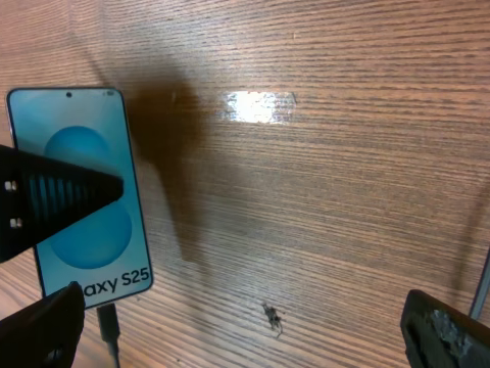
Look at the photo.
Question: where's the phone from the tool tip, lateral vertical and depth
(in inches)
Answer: 4.0 left / 1.0 up / 4.5 forward

